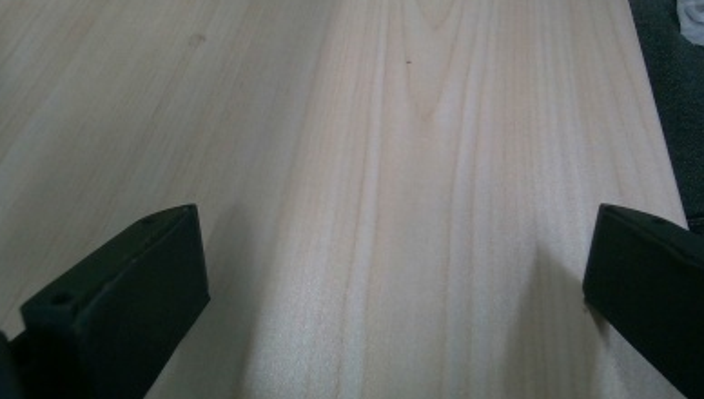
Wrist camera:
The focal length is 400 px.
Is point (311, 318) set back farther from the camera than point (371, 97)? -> no
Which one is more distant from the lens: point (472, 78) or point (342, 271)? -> point (472, 78)
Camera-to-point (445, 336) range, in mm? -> 93 mm
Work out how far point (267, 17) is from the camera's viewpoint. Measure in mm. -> 140 mm
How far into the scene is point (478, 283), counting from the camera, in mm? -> 99 mm
